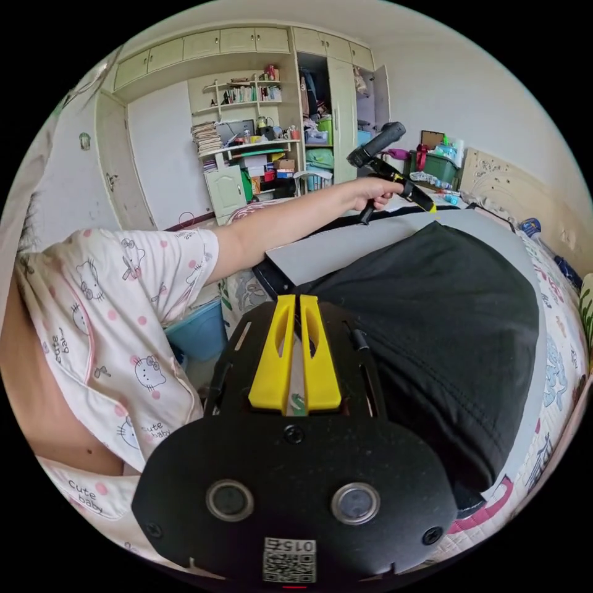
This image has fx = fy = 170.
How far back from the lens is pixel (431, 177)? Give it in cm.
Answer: 141.1 cm
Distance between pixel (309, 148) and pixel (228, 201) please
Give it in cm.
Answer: 150.7 cm
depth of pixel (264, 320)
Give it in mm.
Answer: 96 mm
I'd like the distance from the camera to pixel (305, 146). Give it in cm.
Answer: 201.8 cm
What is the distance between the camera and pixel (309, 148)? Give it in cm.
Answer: 210.5 cm
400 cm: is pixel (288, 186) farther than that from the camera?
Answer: Nope
